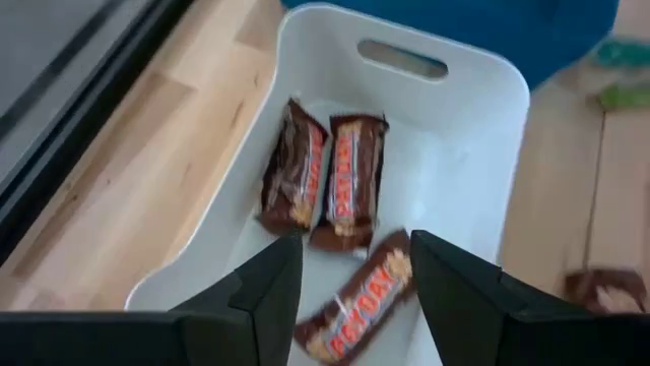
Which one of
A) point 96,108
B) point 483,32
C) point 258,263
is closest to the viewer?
point 258,263

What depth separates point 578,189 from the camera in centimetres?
23.5

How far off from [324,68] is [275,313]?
0.181 m

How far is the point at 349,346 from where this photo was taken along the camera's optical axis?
175mm

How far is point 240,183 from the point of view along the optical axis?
191 mm

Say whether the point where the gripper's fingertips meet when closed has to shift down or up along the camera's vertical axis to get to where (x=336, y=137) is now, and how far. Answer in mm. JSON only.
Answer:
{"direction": "up", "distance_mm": 52}

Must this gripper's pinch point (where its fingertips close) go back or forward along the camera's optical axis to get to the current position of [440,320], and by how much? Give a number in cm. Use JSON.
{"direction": "back", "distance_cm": 2.5}

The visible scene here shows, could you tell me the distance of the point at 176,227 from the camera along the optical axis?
0.224 meters

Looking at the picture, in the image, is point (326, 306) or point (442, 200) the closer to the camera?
point (326, 306)

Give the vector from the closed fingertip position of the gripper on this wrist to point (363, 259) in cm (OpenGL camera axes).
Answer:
(1.2, -2.8, -10.0)

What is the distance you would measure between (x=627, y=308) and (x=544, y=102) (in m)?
0.155

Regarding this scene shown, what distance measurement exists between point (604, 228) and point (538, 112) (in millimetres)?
96

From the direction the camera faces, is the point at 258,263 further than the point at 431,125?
No

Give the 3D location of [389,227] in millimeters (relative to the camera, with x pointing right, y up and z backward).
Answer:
(41, -27, -219)

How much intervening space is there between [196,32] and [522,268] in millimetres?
313

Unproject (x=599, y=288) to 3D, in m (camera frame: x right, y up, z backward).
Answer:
(0.166, -0.062, -0.198)

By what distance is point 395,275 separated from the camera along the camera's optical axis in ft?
0.623

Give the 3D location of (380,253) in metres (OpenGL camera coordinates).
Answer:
(0.032, -0.041, -0.198)

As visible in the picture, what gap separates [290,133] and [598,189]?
0.735 feet

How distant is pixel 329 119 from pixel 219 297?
0.605 feet

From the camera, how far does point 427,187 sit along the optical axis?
22.8 centimetres

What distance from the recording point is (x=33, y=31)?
0.273 meters

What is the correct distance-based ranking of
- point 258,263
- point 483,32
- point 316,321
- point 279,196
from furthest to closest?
point 483,32 > point 279,196 > point 316,321 > point 258,263

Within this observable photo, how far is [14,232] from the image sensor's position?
0.716 feet

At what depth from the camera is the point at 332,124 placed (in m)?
0.229

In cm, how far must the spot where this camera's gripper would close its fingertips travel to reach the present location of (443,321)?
3.6

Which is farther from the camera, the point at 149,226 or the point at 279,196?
the point at 149,226
